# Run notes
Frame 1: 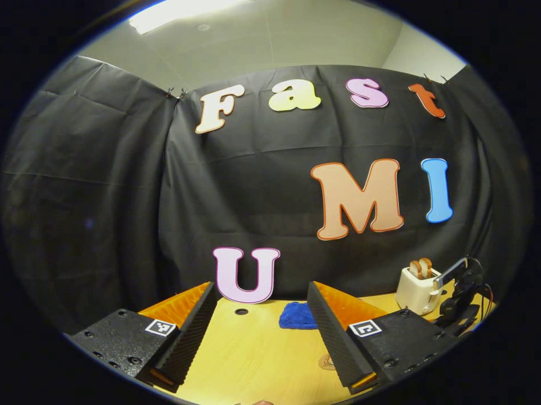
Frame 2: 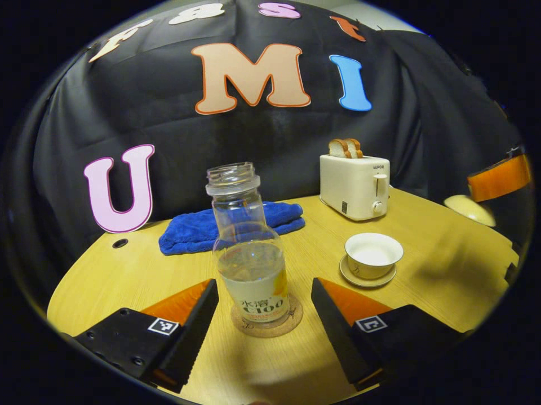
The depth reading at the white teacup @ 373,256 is 8.6 inches.
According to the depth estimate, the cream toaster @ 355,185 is 14.3 inches from the camera.
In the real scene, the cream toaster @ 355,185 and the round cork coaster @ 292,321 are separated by 12.8 inches, point to point.
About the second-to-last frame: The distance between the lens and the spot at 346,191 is 23.6 inches.
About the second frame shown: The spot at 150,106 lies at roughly 14.1 inches from the camera.
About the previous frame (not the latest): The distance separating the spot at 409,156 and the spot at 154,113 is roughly 51.3 inches.
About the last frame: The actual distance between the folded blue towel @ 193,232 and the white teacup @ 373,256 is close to 13.5 inches.
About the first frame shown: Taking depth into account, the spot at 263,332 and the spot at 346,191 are 23.9 inches apart.
